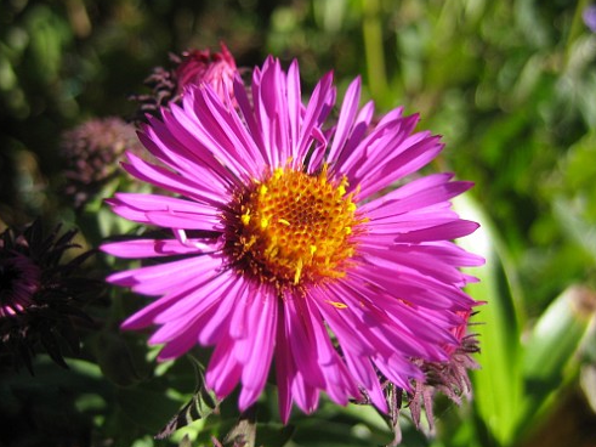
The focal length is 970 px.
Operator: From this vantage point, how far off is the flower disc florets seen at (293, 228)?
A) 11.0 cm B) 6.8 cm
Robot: A
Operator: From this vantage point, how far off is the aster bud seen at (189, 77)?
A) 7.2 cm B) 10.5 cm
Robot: B
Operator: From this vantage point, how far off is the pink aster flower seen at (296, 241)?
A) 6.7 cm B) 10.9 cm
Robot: B
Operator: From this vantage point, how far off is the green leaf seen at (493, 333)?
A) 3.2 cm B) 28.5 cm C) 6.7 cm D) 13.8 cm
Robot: D
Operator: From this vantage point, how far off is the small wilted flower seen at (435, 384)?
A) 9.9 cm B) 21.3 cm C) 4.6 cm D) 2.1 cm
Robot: A
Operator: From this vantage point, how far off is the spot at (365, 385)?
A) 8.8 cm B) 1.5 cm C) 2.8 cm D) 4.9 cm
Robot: A
